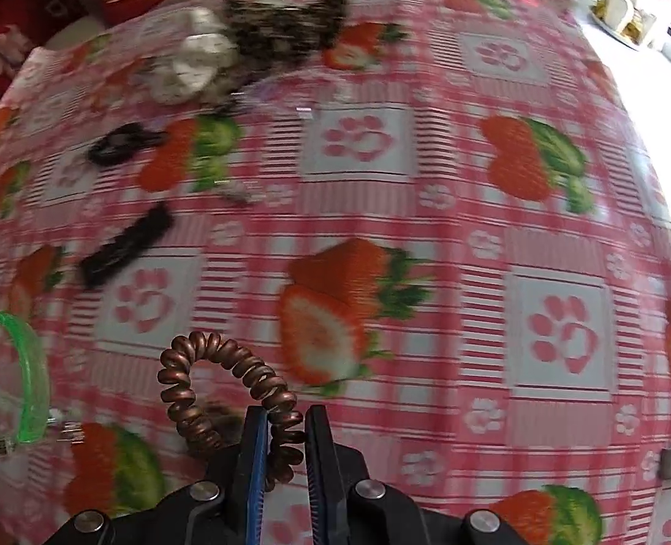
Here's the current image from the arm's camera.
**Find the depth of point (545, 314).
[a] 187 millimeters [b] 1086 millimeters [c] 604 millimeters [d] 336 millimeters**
[a] 187 millimeters

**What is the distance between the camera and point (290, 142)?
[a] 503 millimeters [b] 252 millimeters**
[b] 252 millimeters

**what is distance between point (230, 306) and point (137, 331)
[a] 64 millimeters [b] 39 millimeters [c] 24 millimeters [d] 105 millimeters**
[a] 64 millimeters

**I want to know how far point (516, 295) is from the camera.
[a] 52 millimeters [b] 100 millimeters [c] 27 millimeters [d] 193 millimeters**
[d] 193 millimeters

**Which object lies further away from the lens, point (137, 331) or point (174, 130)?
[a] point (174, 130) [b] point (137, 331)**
[a] point (174, 130)

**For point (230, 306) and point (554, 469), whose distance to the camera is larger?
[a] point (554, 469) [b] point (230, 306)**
[b] point (230, 306)

